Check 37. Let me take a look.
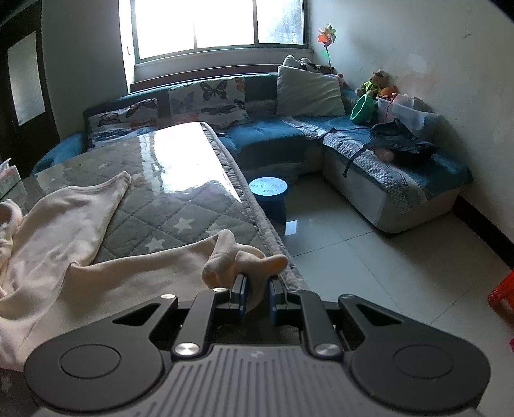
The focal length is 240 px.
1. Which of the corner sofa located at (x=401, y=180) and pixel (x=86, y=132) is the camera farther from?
pixel (x=86, y=132)
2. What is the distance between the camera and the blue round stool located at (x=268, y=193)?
1.18 m
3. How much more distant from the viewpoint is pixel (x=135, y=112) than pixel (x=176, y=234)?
1.29 m
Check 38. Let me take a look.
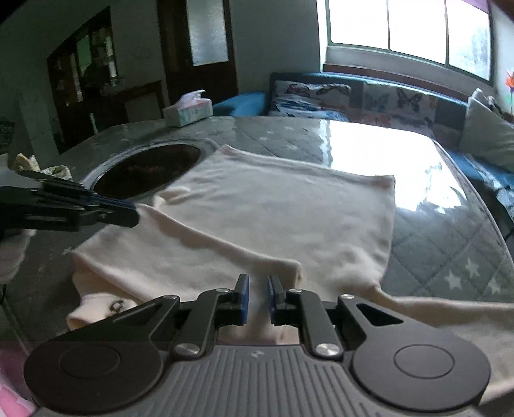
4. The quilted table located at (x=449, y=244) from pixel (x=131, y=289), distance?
0.31 m
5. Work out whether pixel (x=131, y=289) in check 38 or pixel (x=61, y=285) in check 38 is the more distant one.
pixel (x=61, y=285) in check 38
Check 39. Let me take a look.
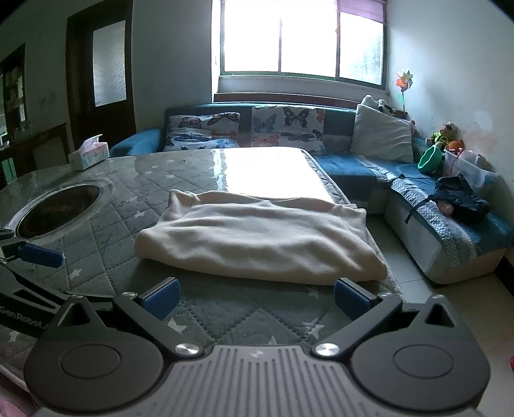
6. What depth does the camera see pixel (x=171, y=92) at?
1.85 m
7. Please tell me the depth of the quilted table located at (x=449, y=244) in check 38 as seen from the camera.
0.20 m
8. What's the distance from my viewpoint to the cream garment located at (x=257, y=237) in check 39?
0.28 m
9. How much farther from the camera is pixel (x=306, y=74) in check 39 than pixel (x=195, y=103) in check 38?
1.82 m
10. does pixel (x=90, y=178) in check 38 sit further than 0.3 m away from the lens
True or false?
true
